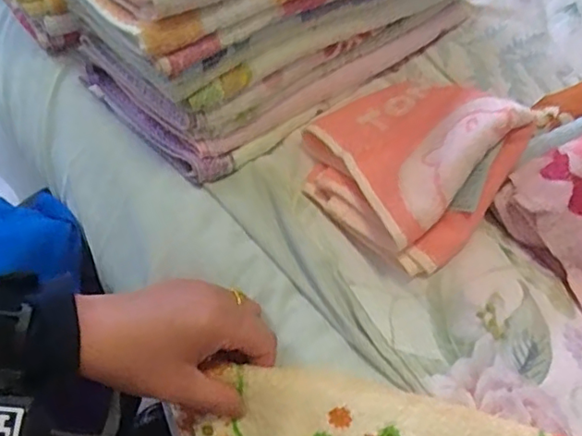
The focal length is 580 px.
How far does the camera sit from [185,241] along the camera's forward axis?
0.453 meters

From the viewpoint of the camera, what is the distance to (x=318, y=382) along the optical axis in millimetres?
370

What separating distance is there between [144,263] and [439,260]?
0.231m

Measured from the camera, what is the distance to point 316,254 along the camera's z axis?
16.64 inches

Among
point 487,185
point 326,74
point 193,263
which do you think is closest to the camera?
point 487,185

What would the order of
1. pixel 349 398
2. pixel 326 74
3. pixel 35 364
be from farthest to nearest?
pixel 326 74 > pixel 349 398 > pixel 35 364

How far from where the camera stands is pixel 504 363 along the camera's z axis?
374 millimetres

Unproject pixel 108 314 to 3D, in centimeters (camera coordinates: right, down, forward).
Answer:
(-11.1, 5.9, 35.2)

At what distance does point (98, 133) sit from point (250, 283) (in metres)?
0.204

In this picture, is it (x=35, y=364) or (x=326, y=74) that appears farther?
(x=326, y=74)

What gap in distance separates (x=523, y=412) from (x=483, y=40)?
0.365 metres

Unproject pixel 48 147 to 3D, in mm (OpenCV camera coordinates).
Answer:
(-232, -67, 550)

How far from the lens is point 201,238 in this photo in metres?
0.449

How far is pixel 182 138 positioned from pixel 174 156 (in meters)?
0.020

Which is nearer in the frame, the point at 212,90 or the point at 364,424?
the point at 364,424

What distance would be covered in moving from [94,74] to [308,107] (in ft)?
0.626

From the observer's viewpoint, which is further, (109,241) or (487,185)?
(109,241)

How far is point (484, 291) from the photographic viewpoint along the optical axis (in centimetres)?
39.4

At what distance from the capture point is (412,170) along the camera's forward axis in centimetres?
40.9

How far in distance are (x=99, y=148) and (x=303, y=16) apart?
212mm

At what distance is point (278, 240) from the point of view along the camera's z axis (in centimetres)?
44.4

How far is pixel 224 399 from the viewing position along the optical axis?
37.0 centimetres

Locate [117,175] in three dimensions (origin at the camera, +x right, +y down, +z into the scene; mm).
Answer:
(-146, -35, 486)
